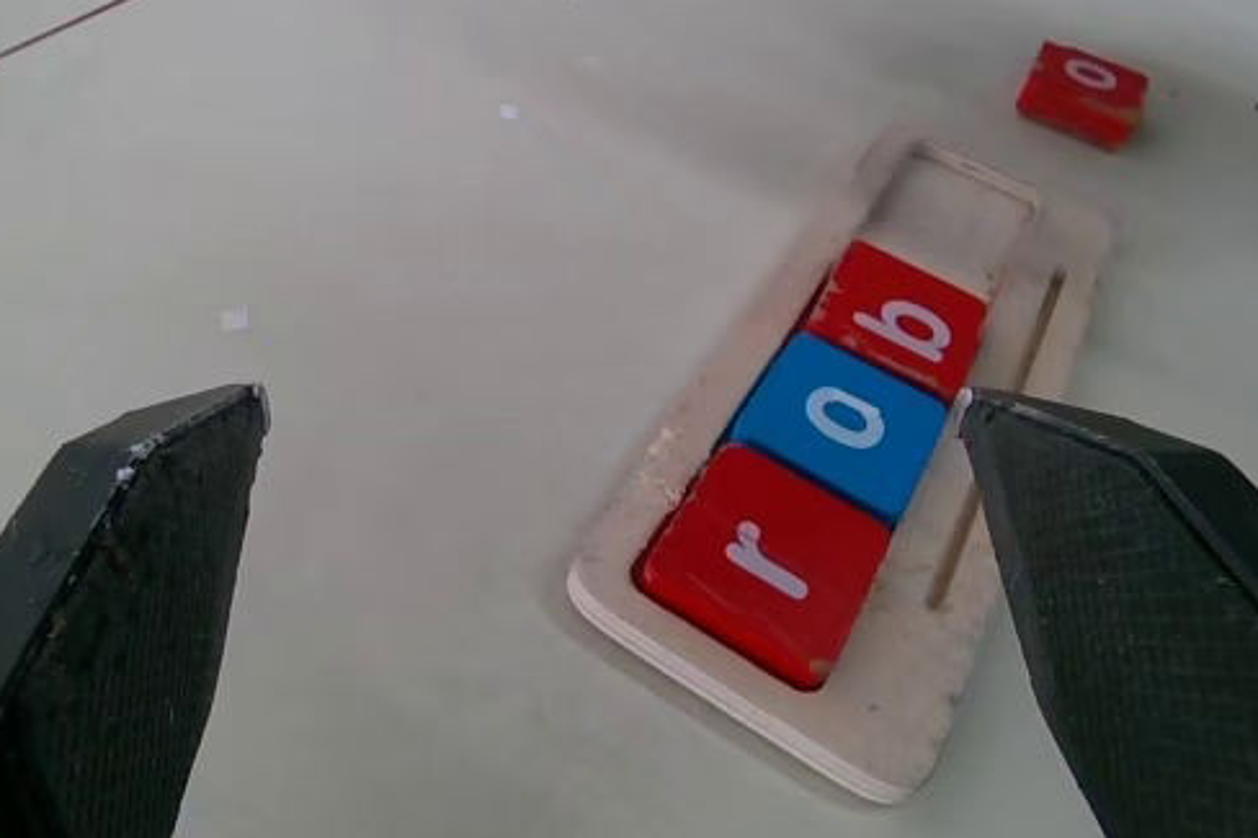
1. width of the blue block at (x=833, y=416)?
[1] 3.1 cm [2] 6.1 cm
1
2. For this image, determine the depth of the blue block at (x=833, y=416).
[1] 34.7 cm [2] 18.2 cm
2
